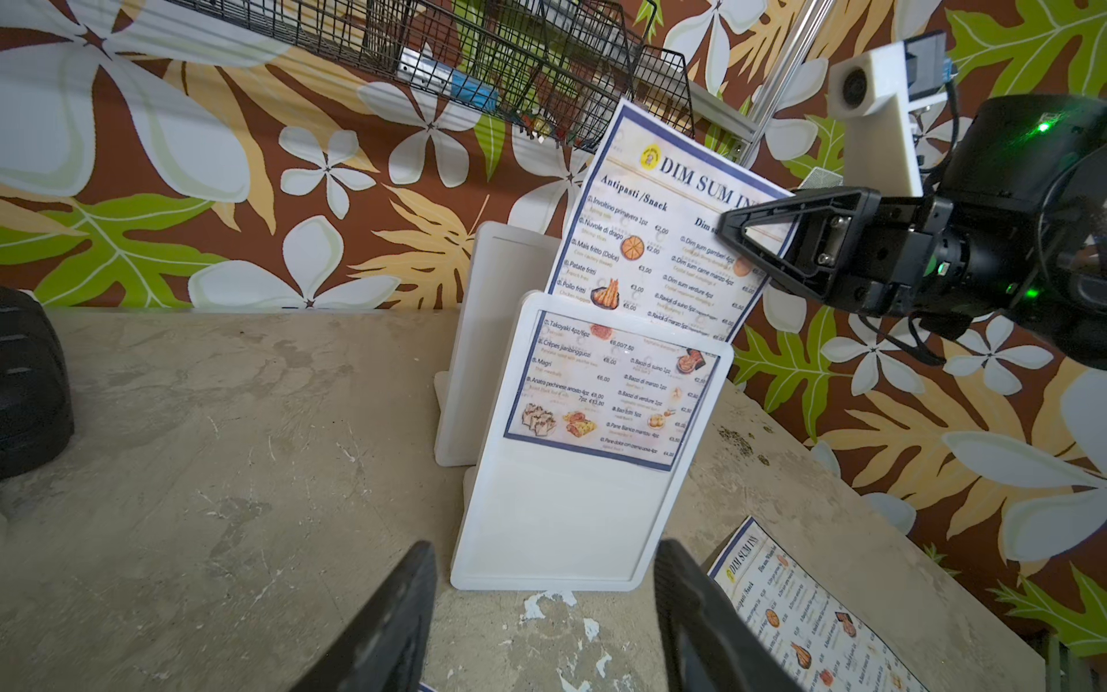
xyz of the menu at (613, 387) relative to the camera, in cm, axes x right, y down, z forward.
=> (4.4, 3.0, 27.2)
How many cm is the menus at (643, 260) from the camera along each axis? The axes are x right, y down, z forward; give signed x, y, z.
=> (6.0, -4.9, 25.2)
